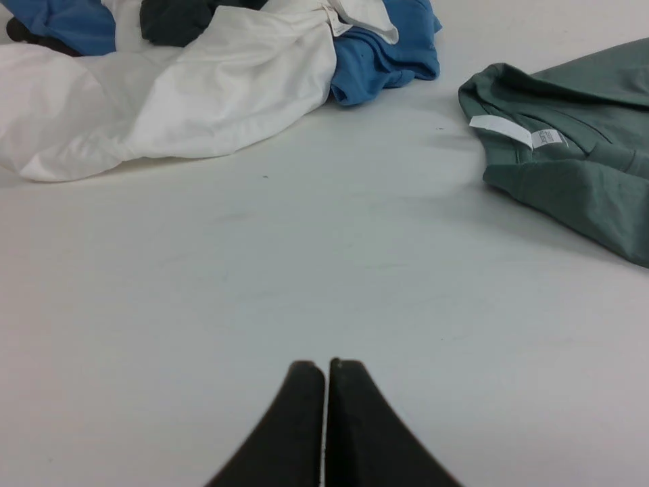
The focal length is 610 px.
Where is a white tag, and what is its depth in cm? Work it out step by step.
Pixel: (489, 122)
Endpoints: (470, 122), (558, 143)
Size in pixels = √((558 - 470)² + (143 - 122)²) = 90 px
Real size ≈ 6.2 cm
Distance from the camera = focal length · real size / size in pixels = 610 · 6.2 / 90 = 42.0 cm
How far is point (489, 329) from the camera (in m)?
0.31
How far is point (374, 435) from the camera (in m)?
0.09
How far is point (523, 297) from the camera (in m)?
0.33
